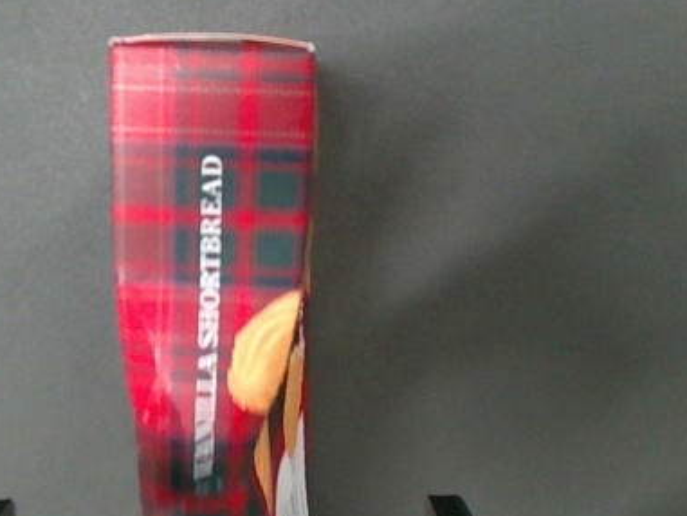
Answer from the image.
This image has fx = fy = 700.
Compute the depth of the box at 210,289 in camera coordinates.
13.3 centimetres.
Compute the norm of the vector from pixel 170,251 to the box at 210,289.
1.1 centimetres.
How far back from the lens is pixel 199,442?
13.9 centimetres.
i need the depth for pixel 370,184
24.0 centimetres.
